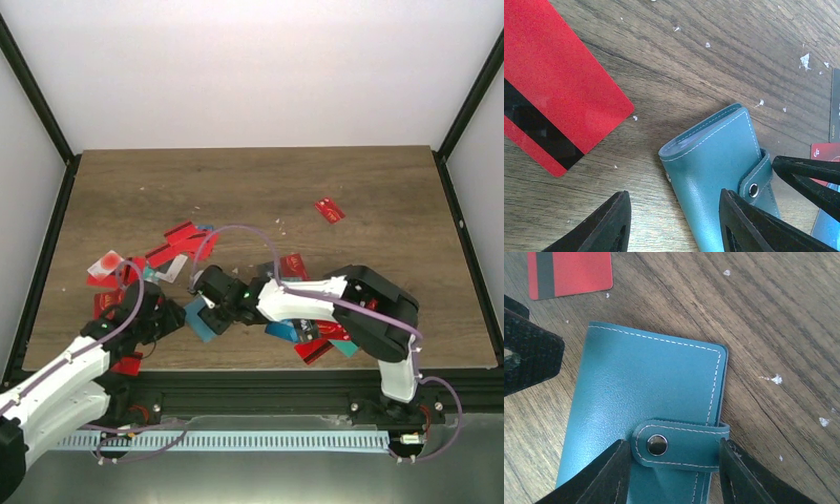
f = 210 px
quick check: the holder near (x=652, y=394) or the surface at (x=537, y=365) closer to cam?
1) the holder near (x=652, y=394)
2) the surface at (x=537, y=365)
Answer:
2
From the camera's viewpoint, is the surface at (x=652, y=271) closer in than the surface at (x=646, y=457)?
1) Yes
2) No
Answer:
2
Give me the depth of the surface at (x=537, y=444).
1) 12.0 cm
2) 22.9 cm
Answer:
1
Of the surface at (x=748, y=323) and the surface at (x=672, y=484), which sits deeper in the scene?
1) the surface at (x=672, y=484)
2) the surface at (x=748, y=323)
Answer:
2
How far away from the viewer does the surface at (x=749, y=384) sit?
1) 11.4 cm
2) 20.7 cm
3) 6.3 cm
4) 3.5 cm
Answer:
1
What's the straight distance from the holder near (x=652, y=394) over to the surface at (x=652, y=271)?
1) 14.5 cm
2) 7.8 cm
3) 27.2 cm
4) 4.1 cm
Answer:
2
